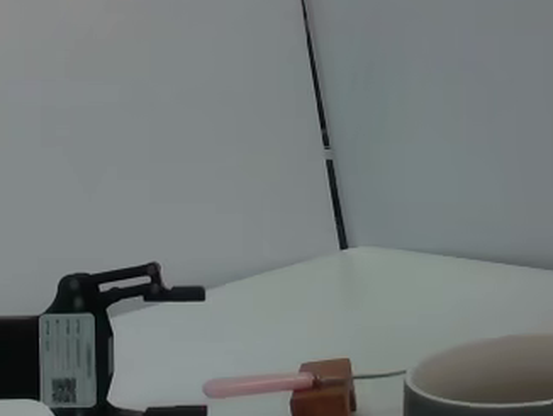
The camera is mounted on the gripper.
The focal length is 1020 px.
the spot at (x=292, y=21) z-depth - 1.01 m
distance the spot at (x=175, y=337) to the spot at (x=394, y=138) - 0.29 m
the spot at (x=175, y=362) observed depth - 0.75 m
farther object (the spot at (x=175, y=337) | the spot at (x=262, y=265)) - the spot at (x=262, y=265)
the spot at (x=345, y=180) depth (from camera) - 1.04 m
